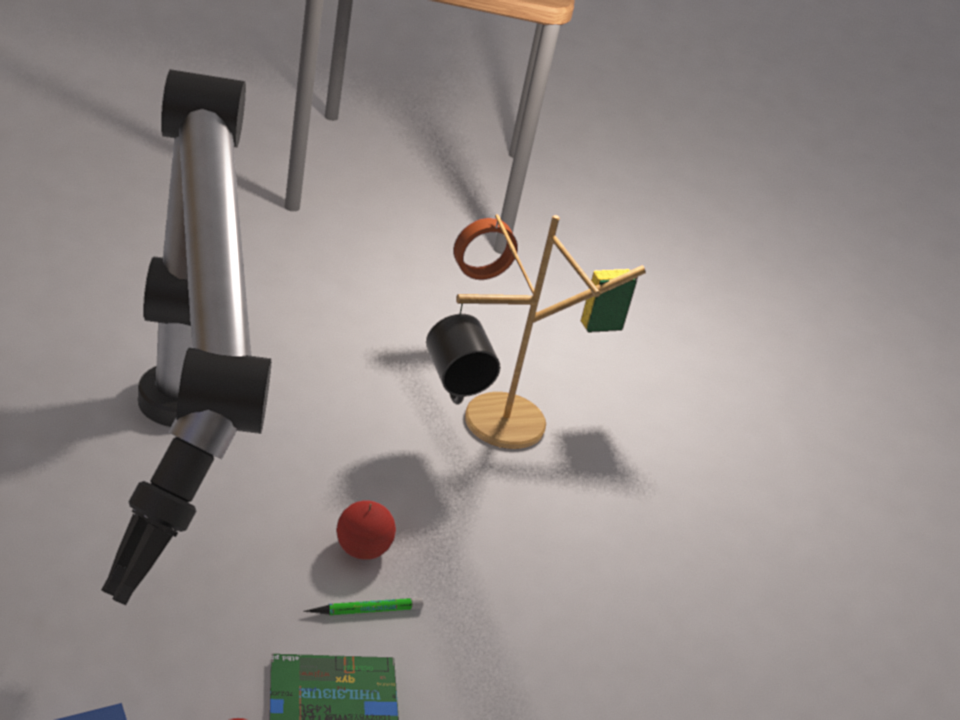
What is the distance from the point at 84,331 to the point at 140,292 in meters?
0.133

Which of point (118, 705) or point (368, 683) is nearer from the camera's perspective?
point (118, 705)

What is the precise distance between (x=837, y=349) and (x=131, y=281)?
1.196m

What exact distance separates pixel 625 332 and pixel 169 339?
0.799m

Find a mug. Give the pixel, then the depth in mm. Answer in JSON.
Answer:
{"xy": [468, 367], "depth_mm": 1769}

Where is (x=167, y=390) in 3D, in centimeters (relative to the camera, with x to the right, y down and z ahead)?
(-42.7, 4.2, 174.5)

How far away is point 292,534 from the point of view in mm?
1634

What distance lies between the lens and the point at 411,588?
1.596 metres

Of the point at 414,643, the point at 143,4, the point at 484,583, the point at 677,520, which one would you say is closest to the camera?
the point at 414,643

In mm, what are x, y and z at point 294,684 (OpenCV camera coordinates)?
(-208, 364, 1434)

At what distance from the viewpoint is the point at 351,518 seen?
1587 millimetres

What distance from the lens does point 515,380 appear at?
1.841 meters

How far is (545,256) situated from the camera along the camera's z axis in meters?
1.717

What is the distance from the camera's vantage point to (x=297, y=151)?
2197 millimetres

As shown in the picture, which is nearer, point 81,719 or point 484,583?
point 81,719

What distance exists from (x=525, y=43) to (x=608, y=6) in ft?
1.389

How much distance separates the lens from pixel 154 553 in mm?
1385

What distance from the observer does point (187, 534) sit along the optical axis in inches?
63.04
